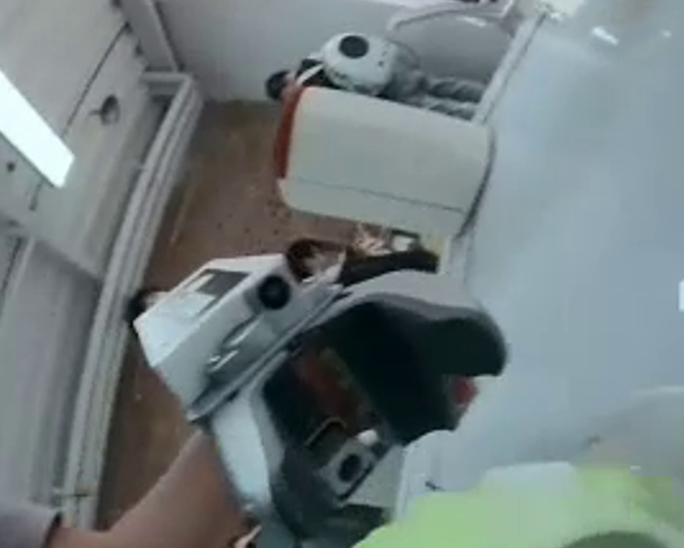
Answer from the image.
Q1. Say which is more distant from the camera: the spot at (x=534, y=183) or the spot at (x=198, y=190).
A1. the spot at (x=198, y=190)

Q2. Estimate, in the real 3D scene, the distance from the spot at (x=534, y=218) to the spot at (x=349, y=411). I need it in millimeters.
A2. about 190 millimetres

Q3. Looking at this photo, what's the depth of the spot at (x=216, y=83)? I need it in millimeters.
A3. about 3634 millimetres

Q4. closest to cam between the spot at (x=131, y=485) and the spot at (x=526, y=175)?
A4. the spot at (x=526, y=175)

